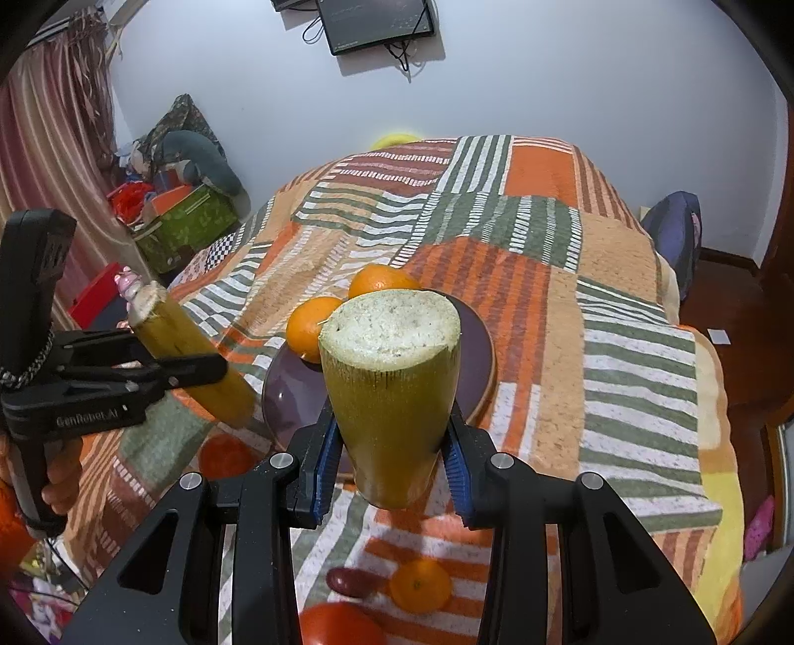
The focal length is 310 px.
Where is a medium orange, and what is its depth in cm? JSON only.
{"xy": [304, 325], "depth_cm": 25.2}
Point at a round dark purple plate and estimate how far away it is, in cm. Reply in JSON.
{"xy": [293, 395], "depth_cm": 25.1}
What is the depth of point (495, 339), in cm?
24.5
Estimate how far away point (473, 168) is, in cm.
44.0
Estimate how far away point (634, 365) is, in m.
0.189
